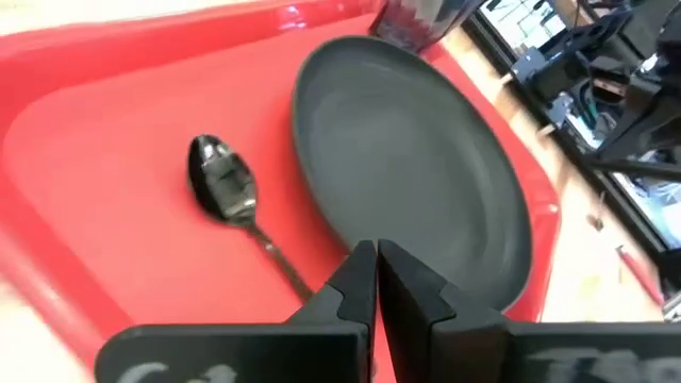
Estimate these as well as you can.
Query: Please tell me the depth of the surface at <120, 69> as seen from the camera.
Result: ~19 cm
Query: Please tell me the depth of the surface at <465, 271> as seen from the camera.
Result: ~27 cm
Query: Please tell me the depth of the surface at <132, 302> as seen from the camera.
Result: ~15 cm
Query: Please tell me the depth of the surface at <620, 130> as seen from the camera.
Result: ~35 cm
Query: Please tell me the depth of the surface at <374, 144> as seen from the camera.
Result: ~28 cm
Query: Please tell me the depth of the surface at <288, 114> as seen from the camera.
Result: ~26 cm
